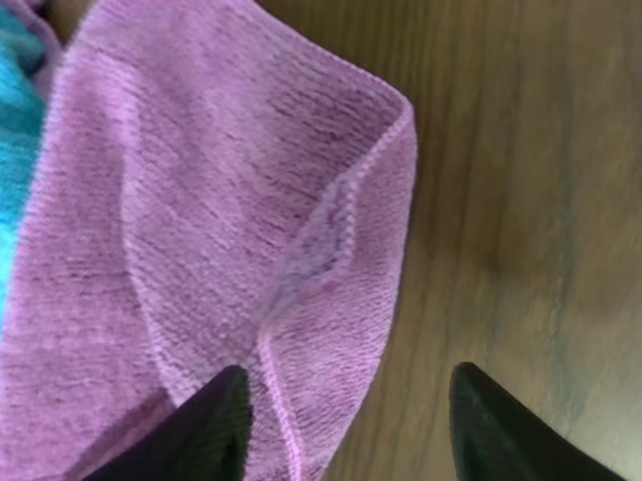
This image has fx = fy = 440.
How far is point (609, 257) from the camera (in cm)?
11.1
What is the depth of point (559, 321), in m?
0.12
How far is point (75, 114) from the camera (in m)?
0.15
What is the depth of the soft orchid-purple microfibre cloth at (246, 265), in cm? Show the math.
Actual size ~ 13.0 cm
Opposite edges: (22, 222), (397, 294)
Size in pixels = sqrt((397 - 22)**2 + (294 - 222)**2) = 382 px
Distance = focal length * actual size / size in pixels = 440 * 13.0 / 382 = 15.0 cm
